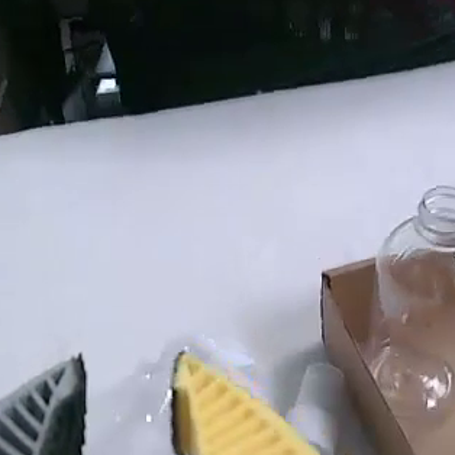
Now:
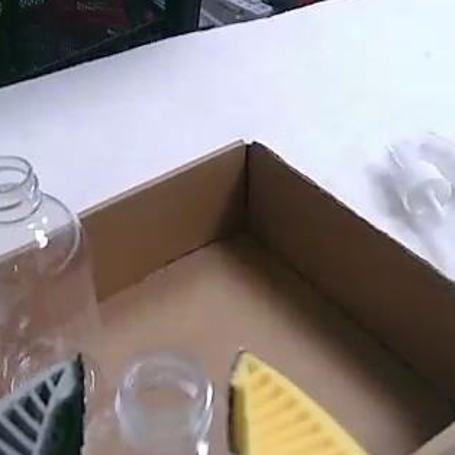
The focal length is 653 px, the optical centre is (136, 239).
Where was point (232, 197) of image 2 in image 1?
out of view
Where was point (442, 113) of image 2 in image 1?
out of view
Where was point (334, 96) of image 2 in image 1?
out of view
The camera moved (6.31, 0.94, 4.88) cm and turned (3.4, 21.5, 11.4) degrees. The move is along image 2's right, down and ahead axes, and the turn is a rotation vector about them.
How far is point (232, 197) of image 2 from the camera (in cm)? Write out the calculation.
Match in image 1: out of view, so can't triangulate
Estimated depth ≈ 37.3 cm
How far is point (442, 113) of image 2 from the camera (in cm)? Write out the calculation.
Match in image 1: out of view, so can't triangulate
Estimated depth ≈ 46.0 cm
